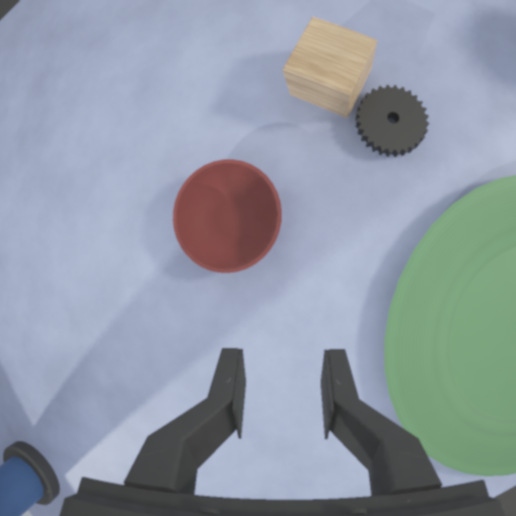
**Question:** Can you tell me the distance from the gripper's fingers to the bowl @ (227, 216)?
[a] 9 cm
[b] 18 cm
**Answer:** b

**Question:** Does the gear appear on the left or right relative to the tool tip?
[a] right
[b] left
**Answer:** a

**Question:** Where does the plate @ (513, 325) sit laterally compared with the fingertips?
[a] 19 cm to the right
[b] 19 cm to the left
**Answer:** a

